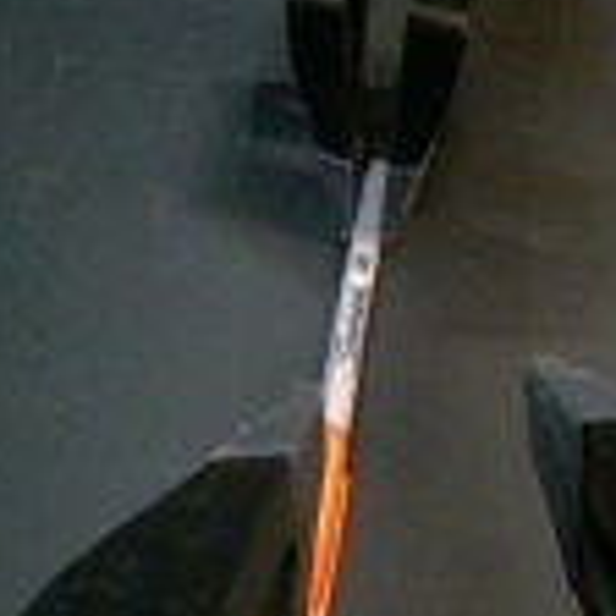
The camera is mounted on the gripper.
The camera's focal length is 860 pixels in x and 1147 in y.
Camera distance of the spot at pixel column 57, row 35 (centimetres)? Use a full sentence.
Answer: In camera coordinates, the spot at pixel column 57, row 35 has a depth of 36.6 centimetres.
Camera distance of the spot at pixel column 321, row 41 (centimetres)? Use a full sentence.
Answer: In camera coordinates, the spot at pixel column 321, row 41 has a depth of 28.7 centimetres.
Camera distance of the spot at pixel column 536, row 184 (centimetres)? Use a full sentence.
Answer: In camera coordinates, the spot at pixel column 536, row 184 has a depth of 33.9 centimetres.
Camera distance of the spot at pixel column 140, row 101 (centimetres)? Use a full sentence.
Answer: In camera coordinates, the spot at pixel column 140, row 101 has a depth of 35.5 centimetres.
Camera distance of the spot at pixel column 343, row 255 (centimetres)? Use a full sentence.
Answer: In camera coordinates, the spot at pixel column 343, row 255 has a depth of 33.0 centimetres.
